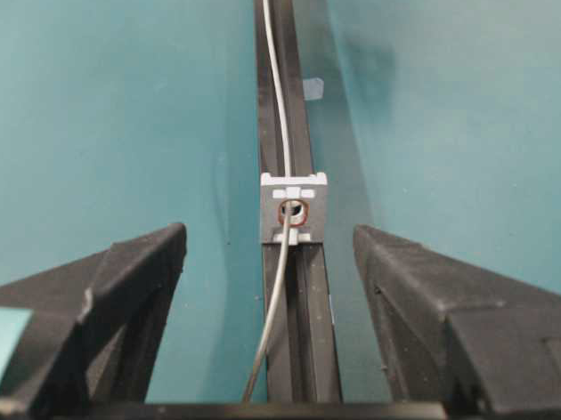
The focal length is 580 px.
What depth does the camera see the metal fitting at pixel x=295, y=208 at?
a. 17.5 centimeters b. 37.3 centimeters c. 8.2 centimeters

a

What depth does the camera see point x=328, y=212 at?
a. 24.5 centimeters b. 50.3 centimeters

a

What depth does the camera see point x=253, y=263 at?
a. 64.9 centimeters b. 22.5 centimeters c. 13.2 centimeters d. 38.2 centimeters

b

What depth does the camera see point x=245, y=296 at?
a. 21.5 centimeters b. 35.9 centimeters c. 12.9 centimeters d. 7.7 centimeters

a

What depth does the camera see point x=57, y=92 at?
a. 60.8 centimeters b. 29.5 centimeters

b

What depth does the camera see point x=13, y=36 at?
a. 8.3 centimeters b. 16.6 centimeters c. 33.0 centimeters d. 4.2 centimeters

c

